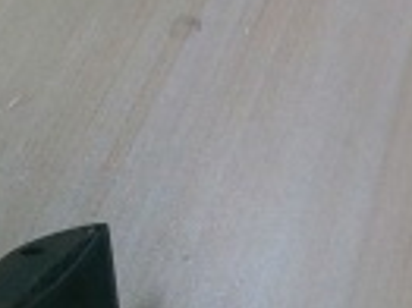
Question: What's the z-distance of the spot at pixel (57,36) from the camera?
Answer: 141 mm

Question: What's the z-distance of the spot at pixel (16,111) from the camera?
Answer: 132 mm

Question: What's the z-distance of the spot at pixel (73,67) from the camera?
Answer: 136 mm

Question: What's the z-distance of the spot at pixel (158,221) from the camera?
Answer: 115 mm

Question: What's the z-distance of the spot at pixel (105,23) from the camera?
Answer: 141 mm

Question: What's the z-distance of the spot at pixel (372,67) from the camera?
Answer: 125 mm

